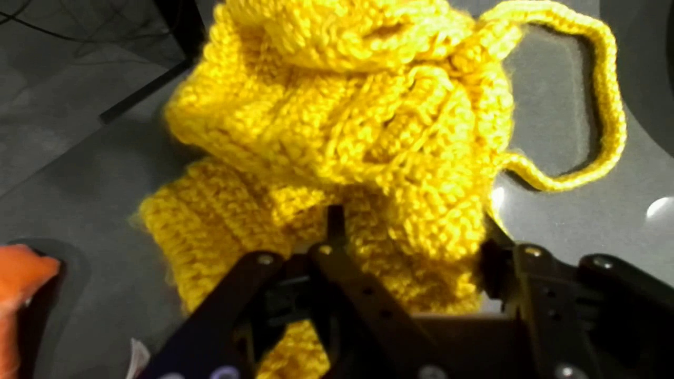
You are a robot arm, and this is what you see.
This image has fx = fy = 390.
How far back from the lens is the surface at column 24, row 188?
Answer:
It's about 18.0cm away.
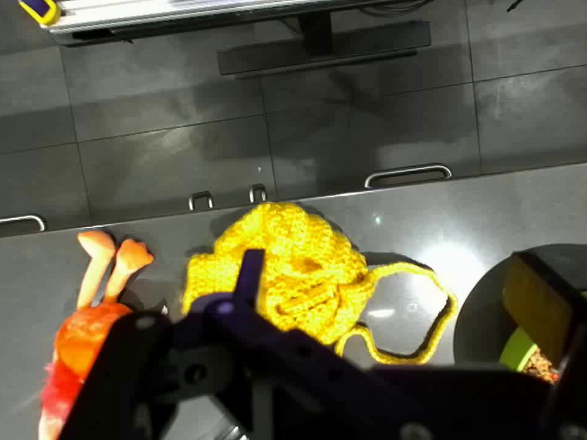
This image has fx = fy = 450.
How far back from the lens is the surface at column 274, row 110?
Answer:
It's about 134.9cm away.
